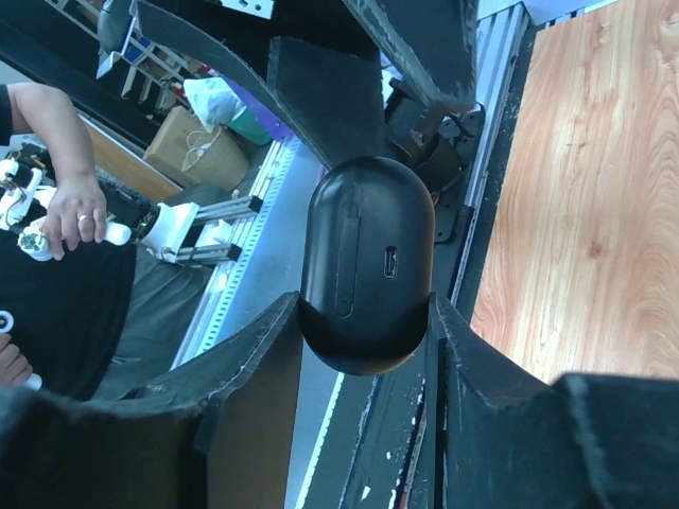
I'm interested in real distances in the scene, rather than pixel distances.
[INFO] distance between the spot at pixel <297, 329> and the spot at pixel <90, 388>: 92.4 centimeters
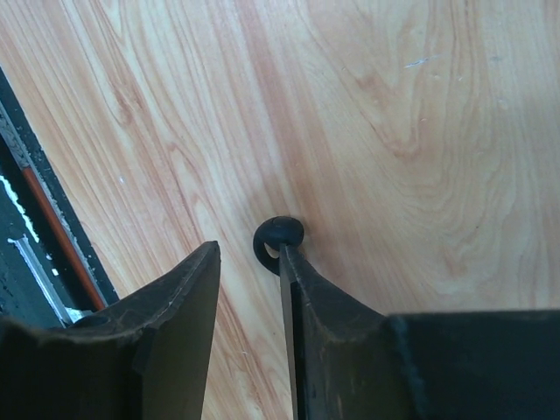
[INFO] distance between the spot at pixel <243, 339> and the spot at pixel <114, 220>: 9.0 centimeters
